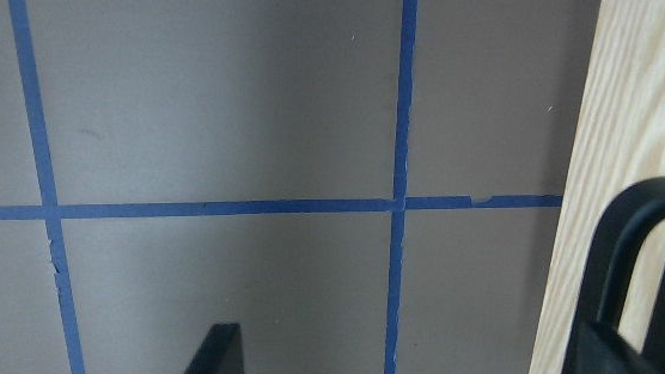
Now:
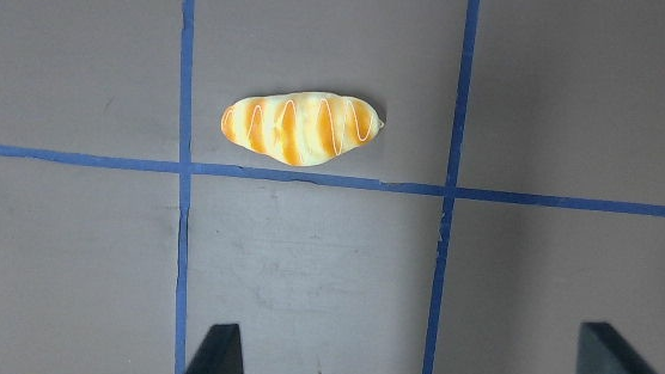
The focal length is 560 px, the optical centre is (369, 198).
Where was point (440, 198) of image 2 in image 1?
[41, 222]
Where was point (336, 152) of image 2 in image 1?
out of view
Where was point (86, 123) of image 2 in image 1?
out of view
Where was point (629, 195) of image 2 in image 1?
[286, 191]
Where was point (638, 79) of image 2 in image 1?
[264, 44]
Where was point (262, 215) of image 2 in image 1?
out of view
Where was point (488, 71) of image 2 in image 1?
[56, 49]
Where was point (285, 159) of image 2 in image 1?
out of view
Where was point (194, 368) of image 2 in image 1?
on the gripper
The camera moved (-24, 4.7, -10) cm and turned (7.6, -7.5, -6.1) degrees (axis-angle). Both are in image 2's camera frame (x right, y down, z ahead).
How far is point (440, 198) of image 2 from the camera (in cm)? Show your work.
In image 1: (41, 222)
Lens distortion: small
Without the rotation = (41, 222) rotated by (-7.6, 7.5, 6.1) degrees = (126, 264)
Shift in x = 126 - 440 = -314 px
Pixels from centre = 126 - 369 = -243 px
Depth = (focal length * move right - pixels from centre * move ahead) / shift = (560 * (-24) - (-243) * (-10)) / (-314) = (-13440 - 2430) / (-314) = -15870 / (-314) = 50.5 cm
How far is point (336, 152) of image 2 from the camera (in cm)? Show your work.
In image 1: out of view, so can't triangulate
Depth by eye ~ 46.4 cm
